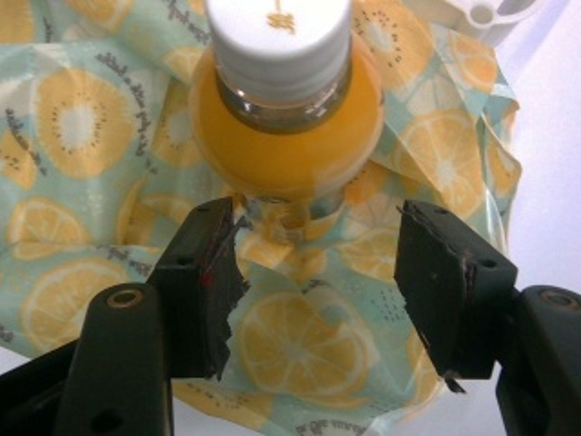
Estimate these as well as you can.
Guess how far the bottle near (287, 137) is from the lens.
101 mm
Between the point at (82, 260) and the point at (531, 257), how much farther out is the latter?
65 mm
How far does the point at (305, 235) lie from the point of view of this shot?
213 mm
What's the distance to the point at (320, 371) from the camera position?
136 mm
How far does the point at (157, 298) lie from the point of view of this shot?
69 mm
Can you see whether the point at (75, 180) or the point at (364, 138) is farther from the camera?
The point at (75, 180)
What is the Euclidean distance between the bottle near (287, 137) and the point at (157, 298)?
53 mm
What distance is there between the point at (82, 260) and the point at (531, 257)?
240 mm
